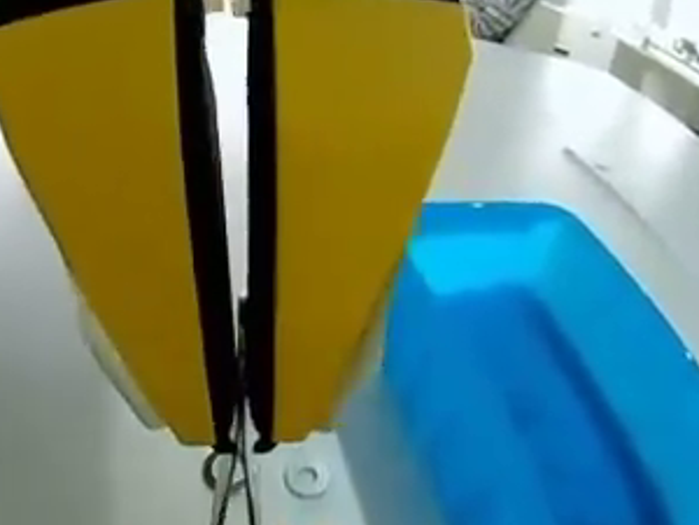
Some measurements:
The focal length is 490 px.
how much further back is the spot at <537, 232> compared to the spot at <124, 283>
[cm] Return JSON. Answer: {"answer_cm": 20.0}
Estimate, in the real 3D scene, the distance from the spot at <75, 400> to the spot at <537, 232>. [cm] Return JSON. Answer: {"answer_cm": 22.7}
How far does the spot at <499, 516> lie from the point of view of this shot? [cm] Return JSON. Answer: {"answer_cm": 12.4}
Distance from camera: which is greater, the spot at <504, 519> or the container @ <553, 402>? Return JSON. Answer: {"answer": "container @ <553, 402>"}
